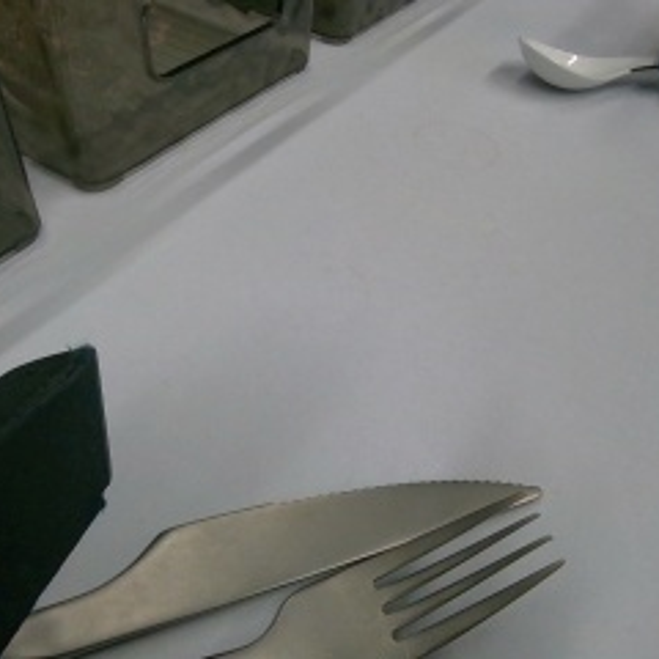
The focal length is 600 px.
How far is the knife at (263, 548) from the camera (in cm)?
14.6
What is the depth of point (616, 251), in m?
0.238
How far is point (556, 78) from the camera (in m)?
0.318
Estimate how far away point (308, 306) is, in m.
0.199
